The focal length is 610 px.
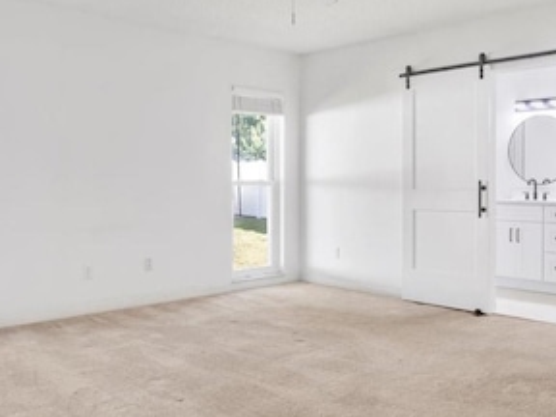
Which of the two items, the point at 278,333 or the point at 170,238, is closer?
the point at 278,333

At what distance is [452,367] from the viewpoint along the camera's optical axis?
390 centimetres

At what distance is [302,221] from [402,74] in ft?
7.34

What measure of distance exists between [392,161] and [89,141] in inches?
114

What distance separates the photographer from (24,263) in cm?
560

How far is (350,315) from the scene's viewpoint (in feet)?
18.1

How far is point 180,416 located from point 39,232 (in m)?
2.88

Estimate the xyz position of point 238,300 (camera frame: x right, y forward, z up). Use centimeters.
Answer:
(-36, 634, -91)

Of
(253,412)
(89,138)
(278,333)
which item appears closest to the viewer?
(253,412)

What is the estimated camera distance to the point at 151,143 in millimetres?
6260

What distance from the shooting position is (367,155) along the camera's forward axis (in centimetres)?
660

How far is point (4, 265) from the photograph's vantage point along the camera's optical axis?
5.50 m

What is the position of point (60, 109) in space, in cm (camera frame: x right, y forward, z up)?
(-183, 572, 87)

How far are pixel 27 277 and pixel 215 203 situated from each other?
189cm

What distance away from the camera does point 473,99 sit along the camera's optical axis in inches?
215

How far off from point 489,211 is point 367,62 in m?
2.19

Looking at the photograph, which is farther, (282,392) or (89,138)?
(89,138)

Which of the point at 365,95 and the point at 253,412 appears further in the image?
the point at 365,95

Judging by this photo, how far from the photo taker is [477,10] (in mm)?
5170

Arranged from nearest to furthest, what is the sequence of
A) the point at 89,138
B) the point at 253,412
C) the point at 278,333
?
the point at 253,412
the point at 278,333
the point at 89,138

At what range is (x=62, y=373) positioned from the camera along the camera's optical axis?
4.19m

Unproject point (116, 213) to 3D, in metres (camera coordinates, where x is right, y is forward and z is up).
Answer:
(-1.45, 6.08, -0.03)

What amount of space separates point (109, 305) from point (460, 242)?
10.9 feet
